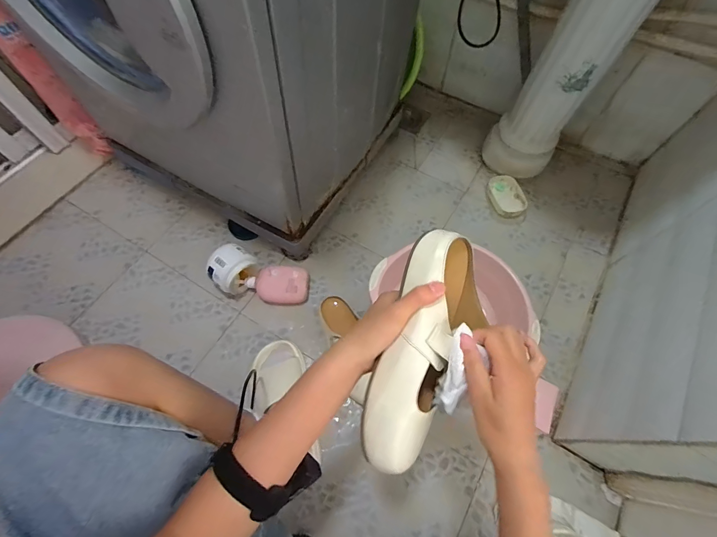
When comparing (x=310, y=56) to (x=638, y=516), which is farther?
(x=638, y=516)

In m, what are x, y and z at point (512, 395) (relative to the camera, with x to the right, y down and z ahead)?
(0.134, 0.111, 0.302)

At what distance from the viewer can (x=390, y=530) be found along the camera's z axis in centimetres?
63.9

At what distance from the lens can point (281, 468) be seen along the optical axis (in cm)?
32.7

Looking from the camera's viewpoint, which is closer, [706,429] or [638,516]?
[706,429]

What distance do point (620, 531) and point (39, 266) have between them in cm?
134.6

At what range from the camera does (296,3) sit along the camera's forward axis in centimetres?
40.7

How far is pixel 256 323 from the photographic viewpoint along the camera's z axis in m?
0.795

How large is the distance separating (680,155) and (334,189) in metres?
0.849

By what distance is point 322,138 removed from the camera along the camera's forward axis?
0.645m

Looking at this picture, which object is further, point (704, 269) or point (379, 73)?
point (379, 73)

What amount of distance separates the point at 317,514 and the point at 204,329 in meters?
0.440

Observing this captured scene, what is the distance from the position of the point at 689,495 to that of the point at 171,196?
3.997 ft

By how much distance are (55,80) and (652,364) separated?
1.349m

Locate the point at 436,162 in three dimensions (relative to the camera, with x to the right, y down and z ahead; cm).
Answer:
(23.1, -31.5, 102.6)

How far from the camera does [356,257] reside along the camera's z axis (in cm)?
86.9

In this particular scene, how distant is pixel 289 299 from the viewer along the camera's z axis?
80.5 cm

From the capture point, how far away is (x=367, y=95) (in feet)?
2.363

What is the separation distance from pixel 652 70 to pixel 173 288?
1.270 m

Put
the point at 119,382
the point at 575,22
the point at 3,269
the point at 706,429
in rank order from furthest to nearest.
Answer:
1. the point at 3,269
2. the point at 575,22
3. the point at 706,429
4. the point at 119,382

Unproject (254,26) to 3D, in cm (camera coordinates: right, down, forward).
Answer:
(-11.4, -26.6, 38.1)

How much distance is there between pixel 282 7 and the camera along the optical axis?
1.288 feet

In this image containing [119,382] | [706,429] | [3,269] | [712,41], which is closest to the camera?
[119,382]
